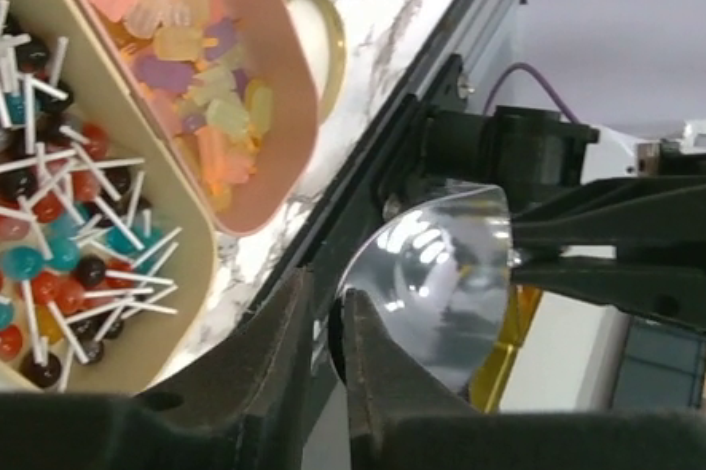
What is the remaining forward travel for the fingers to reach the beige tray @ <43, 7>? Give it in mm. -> approximately 106 mm
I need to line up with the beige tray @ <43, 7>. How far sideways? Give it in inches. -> 3.8 in left
